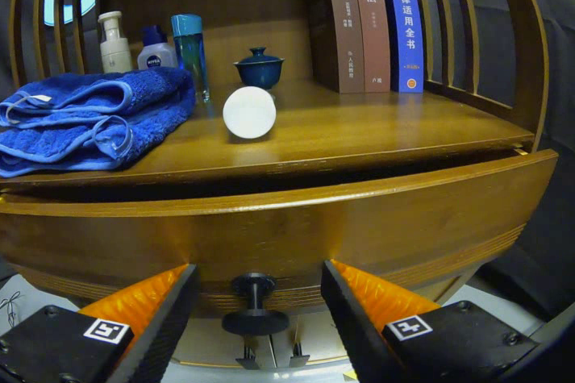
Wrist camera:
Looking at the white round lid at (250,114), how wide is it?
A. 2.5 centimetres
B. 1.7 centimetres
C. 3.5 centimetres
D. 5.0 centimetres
C.

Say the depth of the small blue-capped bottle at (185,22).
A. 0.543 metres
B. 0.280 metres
B.

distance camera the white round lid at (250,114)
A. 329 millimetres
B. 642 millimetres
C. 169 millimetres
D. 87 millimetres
C.

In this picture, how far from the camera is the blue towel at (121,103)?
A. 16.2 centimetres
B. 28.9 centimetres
A.

